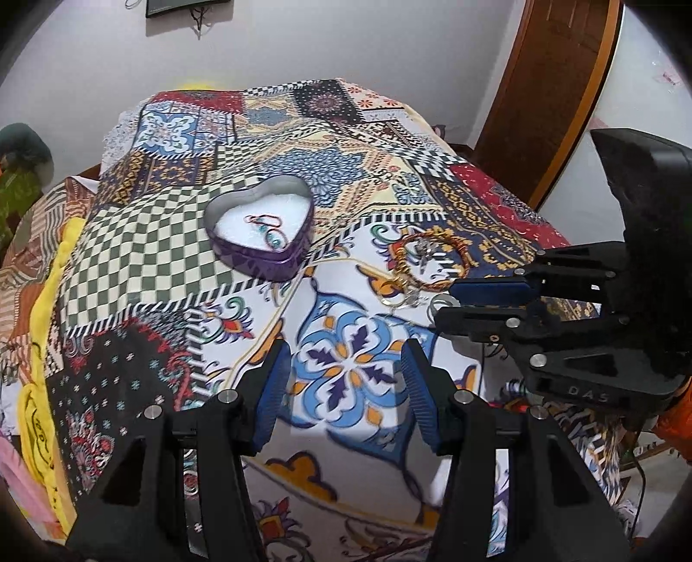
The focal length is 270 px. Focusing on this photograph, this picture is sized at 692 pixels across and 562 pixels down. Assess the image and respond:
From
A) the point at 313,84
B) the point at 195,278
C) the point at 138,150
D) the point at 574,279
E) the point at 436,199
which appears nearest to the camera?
the point at 574,279

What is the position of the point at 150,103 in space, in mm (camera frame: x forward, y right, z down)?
(366, -432, -386)

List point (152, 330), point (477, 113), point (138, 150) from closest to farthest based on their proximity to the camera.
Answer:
point (152, 330) < point (138, 150) < point (477, 113)

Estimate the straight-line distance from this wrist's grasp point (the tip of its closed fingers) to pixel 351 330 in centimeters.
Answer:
2.3

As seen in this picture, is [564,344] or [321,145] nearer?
[564,344]

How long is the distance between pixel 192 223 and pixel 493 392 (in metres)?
0.285

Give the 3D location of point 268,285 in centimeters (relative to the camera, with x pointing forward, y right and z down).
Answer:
(20.8, -6.3, 0.5)

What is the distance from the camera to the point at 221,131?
43.0 cm

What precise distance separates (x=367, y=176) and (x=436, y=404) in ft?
0.812

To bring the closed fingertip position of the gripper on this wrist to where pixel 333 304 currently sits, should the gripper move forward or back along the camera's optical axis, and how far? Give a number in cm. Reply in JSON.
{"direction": "forward", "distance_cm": 3.6}

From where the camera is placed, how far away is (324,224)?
24.4 cm

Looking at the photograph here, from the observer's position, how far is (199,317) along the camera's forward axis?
0.182 meters

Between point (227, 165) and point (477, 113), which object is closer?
point (227, 165)

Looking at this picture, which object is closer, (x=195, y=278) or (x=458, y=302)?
(x=458, y=302)

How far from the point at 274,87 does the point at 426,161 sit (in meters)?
0.581

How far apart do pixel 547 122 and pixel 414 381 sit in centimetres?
201.1

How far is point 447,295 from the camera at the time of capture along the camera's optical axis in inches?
6.70

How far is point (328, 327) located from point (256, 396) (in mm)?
80

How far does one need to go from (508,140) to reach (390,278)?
2.055 metres

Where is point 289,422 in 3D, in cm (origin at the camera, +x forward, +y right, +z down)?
(12.2, -3.0, 7.5)

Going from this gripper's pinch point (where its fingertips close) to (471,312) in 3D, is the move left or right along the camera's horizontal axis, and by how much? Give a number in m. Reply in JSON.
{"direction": "right", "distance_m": 0.067}

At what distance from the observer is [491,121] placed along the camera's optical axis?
1605 mm

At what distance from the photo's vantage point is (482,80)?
1.410m

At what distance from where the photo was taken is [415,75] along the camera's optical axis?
4.193 feet

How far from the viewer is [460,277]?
0.186 meters

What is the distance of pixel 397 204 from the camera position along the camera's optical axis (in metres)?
0.238

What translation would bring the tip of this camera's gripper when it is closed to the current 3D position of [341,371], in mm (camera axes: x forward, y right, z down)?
(6, -3, 15)
